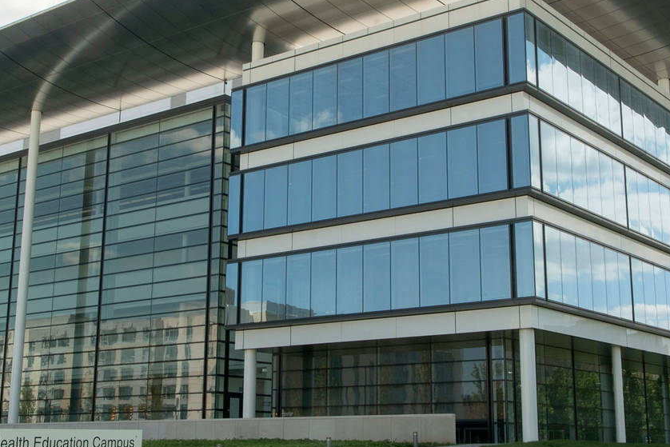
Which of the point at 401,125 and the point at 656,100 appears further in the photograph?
the point at 656,100

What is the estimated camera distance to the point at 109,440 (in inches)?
766

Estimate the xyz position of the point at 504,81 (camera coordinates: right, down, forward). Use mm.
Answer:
(6605, -5507, 35910)

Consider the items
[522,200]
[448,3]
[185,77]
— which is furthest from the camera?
[185,77]

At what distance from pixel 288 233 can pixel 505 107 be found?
1158 centimetres

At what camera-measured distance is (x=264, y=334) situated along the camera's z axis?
41810mm

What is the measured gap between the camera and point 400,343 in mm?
39748

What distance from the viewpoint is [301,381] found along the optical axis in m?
42.3

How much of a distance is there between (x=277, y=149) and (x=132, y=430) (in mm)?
24837

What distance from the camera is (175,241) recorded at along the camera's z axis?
165 feet

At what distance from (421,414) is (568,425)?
6760mm

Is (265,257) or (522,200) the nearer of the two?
(522,200)

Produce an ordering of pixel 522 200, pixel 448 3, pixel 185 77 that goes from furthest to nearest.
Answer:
pixel 185 77
pixel 448 3
pixel 522 200

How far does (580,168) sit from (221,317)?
19945mm

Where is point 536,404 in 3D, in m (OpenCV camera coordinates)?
(7.68, 6.85, 35.32)

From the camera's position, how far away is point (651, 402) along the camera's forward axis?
4552cm

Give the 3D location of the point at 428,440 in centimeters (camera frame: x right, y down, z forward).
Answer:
(354, 814, 3504)

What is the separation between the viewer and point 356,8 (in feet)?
140

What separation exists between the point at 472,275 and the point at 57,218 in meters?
30.2

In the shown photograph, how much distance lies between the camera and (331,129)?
40.9 m

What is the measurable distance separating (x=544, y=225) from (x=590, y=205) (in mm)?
4730

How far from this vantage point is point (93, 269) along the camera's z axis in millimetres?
53763

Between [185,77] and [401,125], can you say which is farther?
[185,77]
